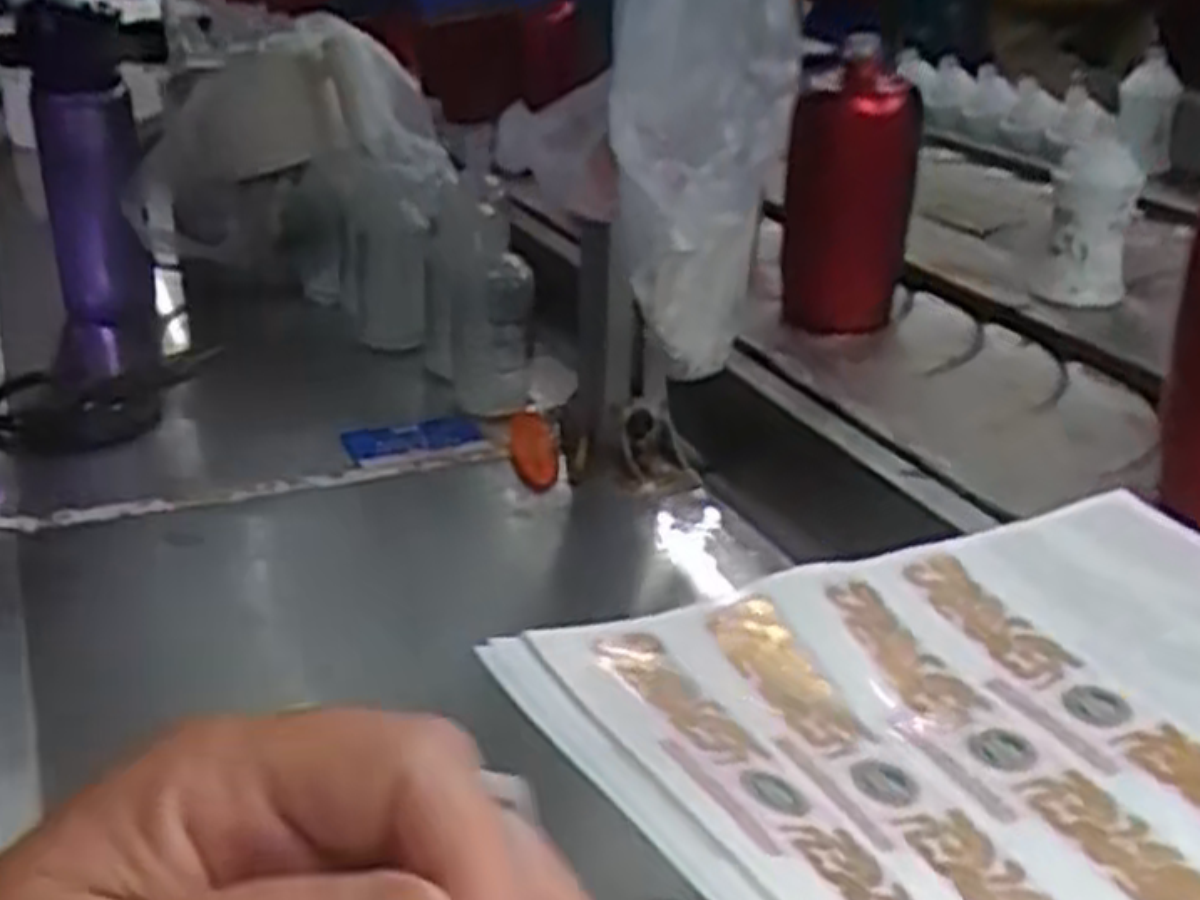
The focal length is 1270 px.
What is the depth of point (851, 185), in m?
0.835
